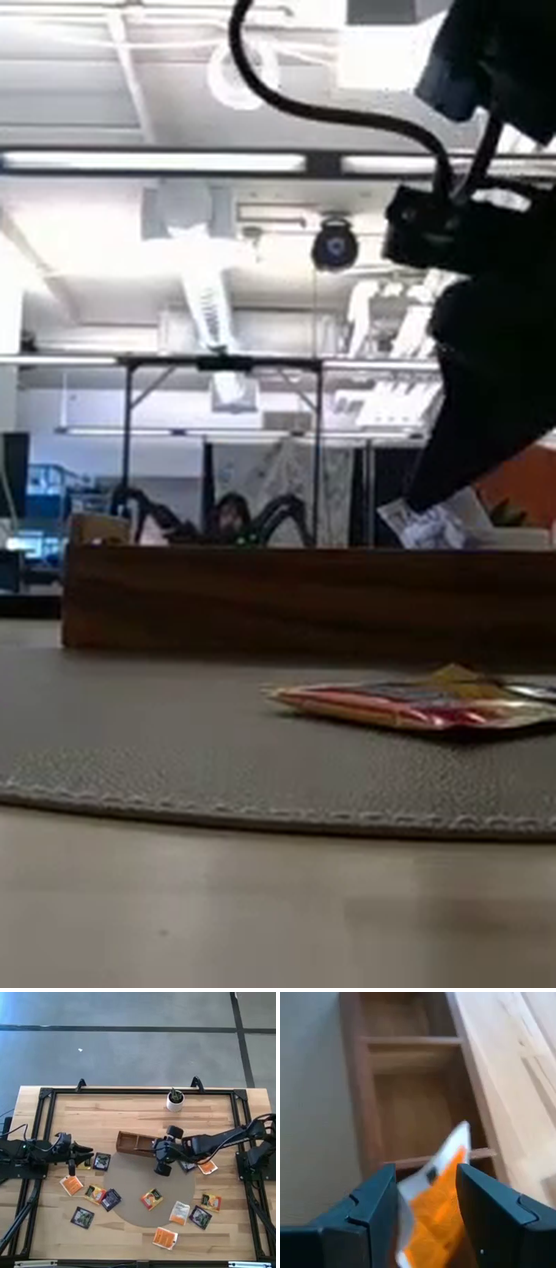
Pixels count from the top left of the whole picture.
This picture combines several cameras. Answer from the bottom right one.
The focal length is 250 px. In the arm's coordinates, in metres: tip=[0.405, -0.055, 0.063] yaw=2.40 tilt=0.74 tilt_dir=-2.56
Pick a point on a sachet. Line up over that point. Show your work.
Sachet: pixel (452, 1149)
Going straight down, the gripper lands at: (428, 1174)
Error right in the picture: about 0.013 m
Error up in the picture: about 0.013 m
Picture right, in the arm's axes = (cos(yaw), sin(yaw)) = (cos(2.40), sin(2.40)) = (-0.737, 0.675)
Picture up, in the arm's axes = (-sin(yaw), cos(yaw)) = (-0.675, -0.737)
Move = error right * picture right + error up * picture up = 0.013 * (-0.737, 0.675) + 0.013 * (-0.675, -0.737) = (-0.018, -0.001) m
New position = tip + move = (0.405, -0.055) + (-0.018, -0.001) = (0.387, -0.056) m
Distance to move = sqrt((-0.018)^2 + (-0.001)^2) = 0.018 m
Lined up to begin with (within 0.02 m)? 0.018 < 0.02, so yes
